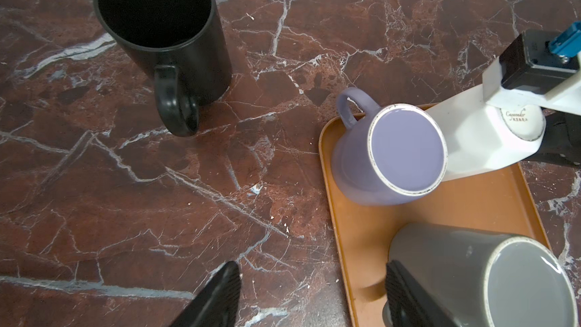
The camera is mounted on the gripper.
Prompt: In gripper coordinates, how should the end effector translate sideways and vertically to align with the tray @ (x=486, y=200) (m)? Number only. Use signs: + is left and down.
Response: (-0.23, 0.10)

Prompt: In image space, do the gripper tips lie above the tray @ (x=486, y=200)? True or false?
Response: False.

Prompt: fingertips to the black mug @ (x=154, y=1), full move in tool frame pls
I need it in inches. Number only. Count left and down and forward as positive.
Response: (6, -4, 7)

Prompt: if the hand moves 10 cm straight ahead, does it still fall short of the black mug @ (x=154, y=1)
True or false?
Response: True.

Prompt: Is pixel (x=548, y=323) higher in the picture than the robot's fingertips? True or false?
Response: False.

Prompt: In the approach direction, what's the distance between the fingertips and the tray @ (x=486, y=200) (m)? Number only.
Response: 0.17

